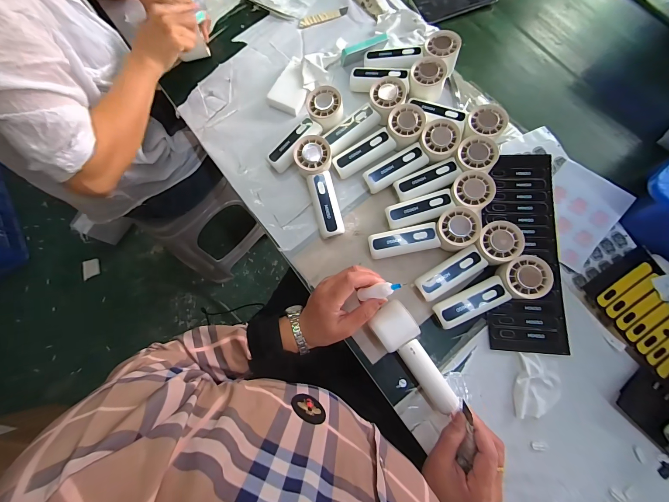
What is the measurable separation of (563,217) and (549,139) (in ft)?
0.475

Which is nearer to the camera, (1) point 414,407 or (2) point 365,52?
(1) point 414,407

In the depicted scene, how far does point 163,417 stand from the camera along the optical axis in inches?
7.44

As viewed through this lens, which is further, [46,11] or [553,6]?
[553,6]

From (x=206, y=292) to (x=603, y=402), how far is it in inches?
46.00

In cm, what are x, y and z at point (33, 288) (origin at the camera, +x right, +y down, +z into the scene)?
(-123.1, 15.4, 121.0)

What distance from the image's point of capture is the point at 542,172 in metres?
0.476

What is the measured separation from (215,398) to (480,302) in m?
0.346

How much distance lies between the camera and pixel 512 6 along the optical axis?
59.8 cm

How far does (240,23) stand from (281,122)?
0.785ft

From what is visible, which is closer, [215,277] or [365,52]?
[365,52]

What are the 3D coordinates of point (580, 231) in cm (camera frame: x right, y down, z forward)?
(37.4, -3.0, 45.0)

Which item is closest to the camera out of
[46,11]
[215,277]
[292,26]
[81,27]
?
[46,11]

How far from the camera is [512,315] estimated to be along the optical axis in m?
0.433

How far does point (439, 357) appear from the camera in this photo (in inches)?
16.93

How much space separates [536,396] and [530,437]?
54 millimetres

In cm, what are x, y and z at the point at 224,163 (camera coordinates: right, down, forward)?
(-19.0, -15.1, 51.3)

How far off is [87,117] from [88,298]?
1.085 metres

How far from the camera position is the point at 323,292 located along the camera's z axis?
0.375 metres

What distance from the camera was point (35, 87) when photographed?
1.142ft

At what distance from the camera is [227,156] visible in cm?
51.6

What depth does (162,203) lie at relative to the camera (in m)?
0.665

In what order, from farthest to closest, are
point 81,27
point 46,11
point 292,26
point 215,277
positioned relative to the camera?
1. point 215,277
2. point 292,26
3. point 81,27
4. point 46,11
